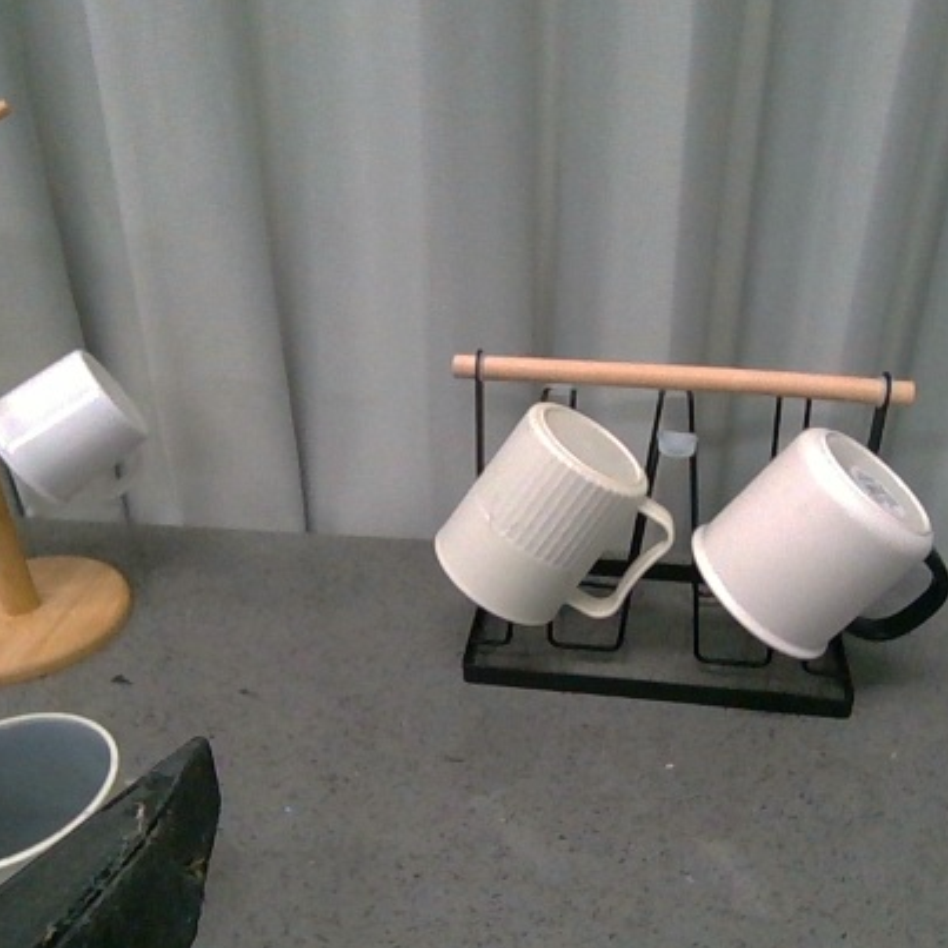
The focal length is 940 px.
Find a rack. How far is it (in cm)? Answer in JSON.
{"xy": [671, 648], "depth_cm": 58.3}
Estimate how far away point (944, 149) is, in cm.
56.7
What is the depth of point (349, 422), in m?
0.67
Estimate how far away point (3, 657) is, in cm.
56.3
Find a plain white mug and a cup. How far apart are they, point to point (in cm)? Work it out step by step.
Plain white mug: pixel (826, 528), depth ≈ 44.7 cm
Cup: pixel (561, 492), depth ≈ 46.8 cm
Difference in the image plane ≈ 12.7 cm
Depth difference = 46.8 - 44.7 = 2.1 cm
Straight-line distance = sqrt(difference in the image plane^2 + depth difference^2) = sqrt(12.7^2 + 2.1^2) = 12.9 cm
